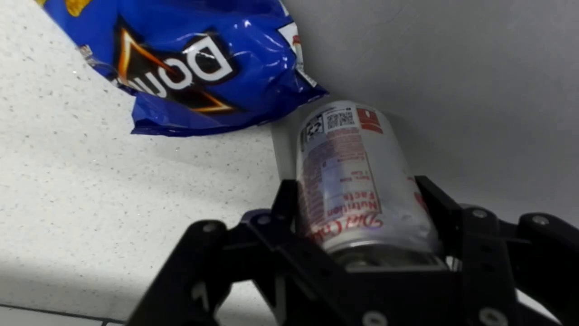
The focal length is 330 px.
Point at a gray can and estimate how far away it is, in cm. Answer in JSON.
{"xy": [352, 167], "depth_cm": 14.2}
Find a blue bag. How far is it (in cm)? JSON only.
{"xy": [253, 58], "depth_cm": 16.4}
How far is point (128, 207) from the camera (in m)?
0.278
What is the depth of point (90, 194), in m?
0.271
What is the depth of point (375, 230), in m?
0.120
